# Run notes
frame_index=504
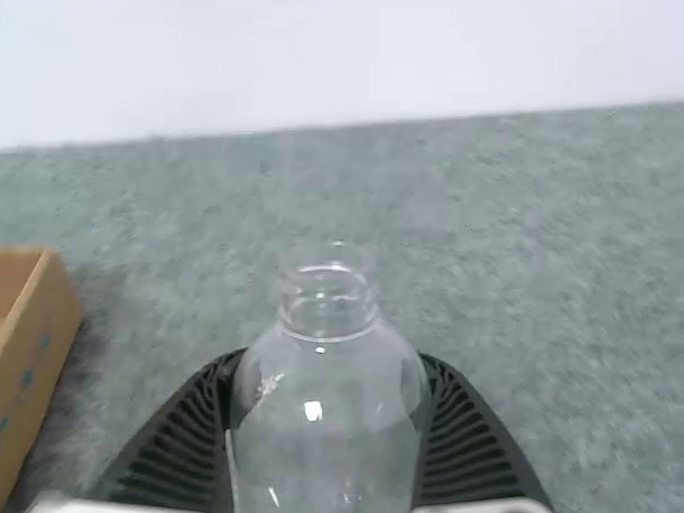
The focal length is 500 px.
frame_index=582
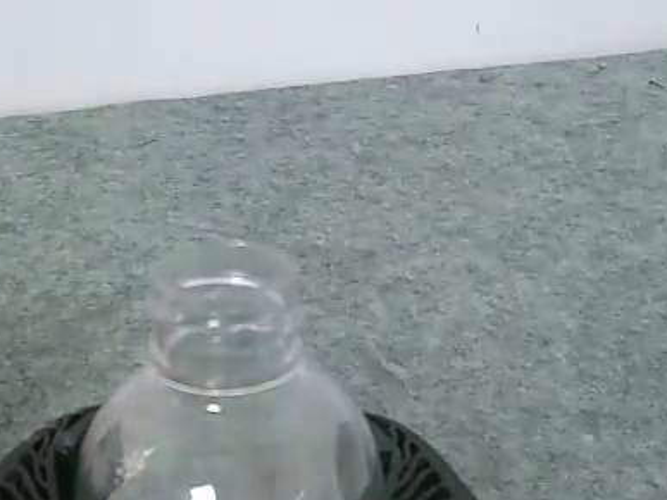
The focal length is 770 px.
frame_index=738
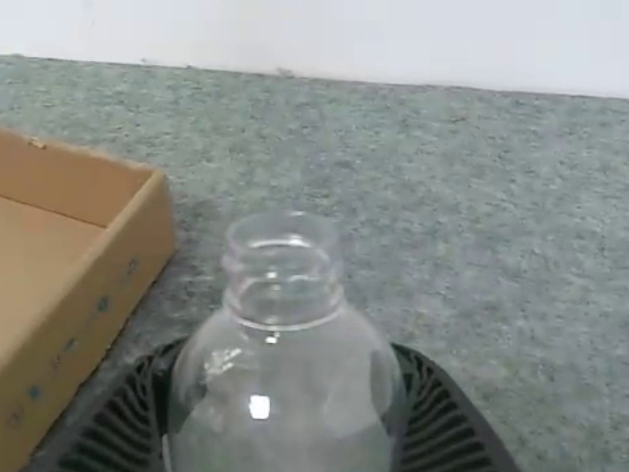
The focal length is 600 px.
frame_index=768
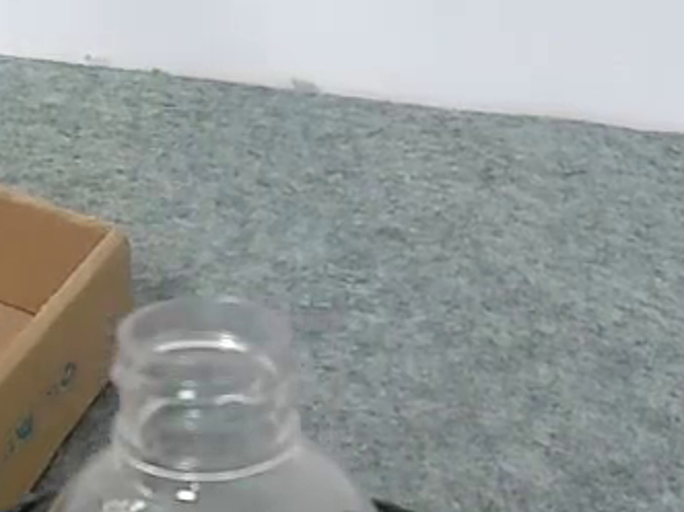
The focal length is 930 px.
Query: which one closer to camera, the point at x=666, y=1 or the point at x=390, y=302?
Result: point at x=390, y=302
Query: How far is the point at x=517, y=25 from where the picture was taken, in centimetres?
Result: 40.5
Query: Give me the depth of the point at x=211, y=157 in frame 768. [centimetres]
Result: 37.9
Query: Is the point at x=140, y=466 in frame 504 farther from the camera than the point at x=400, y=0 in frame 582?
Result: no
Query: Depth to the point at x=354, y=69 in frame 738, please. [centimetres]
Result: 41.8
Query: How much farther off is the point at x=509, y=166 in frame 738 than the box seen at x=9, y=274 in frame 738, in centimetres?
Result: 6.7
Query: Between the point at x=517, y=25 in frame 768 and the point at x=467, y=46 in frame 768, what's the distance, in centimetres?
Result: 2.2
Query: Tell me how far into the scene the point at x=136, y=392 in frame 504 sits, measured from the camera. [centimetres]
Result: 26.1
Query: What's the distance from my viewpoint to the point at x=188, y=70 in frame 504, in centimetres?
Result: 38.4
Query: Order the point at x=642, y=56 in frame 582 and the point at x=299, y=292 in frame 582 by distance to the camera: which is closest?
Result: point at x=299, y=292 in frame 582
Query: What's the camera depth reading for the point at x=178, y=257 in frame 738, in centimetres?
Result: 30.2
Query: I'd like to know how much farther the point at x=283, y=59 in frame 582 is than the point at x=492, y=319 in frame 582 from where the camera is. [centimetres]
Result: 10.7
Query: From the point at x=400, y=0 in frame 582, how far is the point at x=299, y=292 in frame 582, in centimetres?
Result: 19.5
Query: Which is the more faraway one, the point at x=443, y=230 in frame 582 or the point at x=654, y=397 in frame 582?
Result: point at x=443, y=230 in frame 582
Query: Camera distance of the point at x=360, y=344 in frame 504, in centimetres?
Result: 11.0
